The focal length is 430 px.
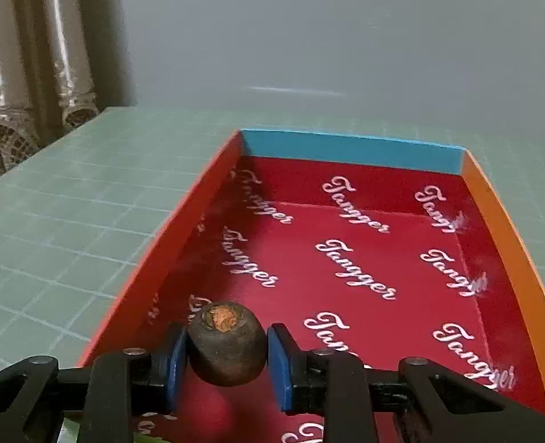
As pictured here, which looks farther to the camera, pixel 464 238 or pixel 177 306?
pixel 464 238

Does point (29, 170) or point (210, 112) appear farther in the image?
point (210, 112)

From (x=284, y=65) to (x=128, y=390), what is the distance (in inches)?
21.76

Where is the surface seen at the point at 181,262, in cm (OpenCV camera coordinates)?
(-4.7, 2.2, 22.0)

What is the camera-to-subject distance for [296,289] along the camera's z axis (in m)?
0.249

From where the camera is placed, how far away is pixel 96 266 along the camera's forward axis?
26.8cm

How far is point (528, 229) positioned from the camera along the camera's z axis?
30.5 cm

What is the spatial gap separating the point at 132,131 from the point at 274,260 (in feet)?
1.063

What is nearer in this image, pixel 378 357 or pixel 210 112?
pixel 378 357

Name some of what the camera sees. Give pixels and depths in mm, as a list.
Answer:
- box (508, 248): 193 mm
- green gridded table (12, 248): 286 mm
- dark brown round fruit (226, 343): 126 mm

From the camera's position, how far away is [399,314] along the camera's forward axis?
229 millimetres

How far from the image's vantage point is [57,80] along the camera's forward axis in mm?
590

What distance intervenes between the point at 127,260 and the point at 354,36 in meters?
0.420

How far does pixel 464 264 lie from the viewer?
0.865ft

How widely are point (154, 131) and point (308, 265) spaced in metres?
0.316

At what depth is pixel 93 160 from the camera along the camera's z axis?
1.411 feet

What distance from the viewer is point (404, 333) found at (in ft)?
0.708

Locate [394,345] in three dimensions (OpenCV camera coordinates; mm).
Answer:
(64, 63, 209)
